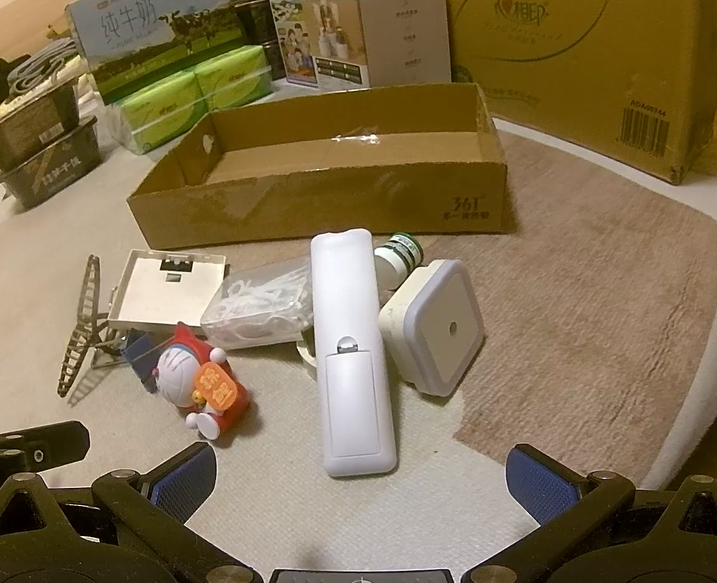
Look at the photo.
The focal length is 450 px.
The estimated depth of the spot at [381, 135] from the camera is 20.5 in.
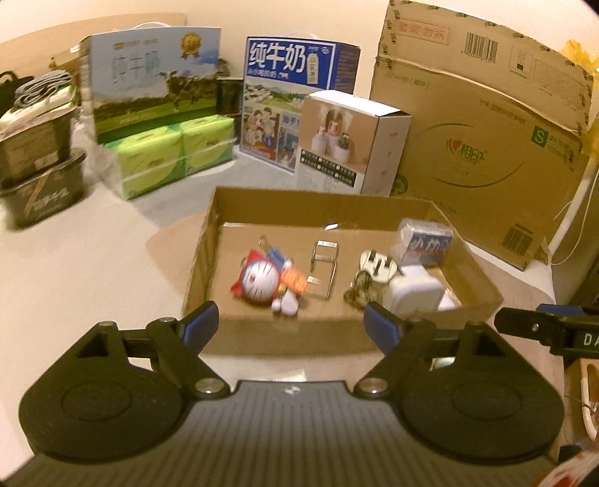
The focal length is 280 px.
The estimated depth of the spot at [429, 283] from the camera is 9.9 in.
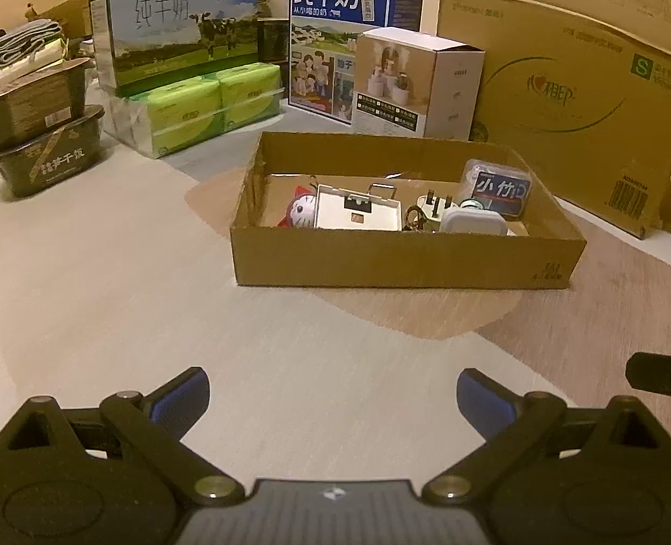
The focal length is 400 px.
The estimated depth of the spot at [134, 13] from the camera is 17.0 in.
